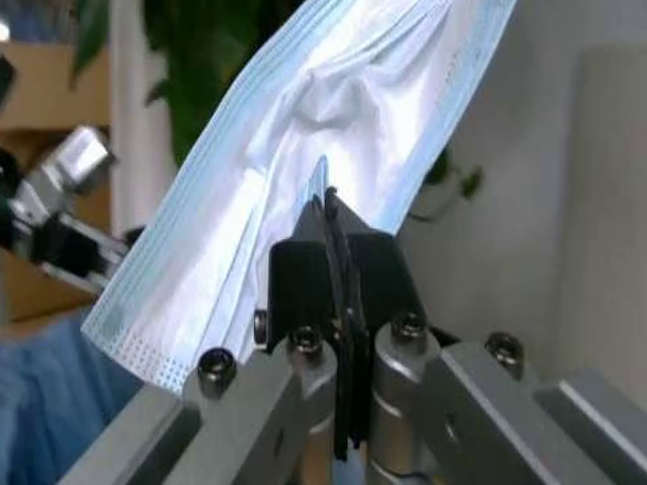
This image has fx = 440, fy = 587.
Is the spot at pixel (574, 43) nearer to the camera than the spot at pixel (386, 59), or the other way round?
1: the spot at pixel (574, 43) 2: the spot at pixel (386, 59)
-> 2
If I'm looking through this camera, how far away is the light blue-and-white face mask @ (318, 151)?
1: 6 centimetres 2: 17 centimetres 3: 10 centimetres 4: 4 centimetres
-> 2
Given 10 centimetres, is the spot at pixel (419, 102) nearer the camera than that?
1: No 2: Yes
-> 1
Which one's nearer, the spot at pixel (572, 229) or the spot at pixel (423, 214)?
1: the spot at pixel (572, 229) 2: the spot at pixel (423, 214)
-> 1
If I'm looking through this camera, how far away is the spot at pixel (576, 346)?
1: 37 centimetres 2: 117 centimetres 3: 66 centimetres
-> 1
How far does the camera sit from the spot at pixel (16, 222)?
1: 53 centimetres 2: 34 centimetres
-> 2
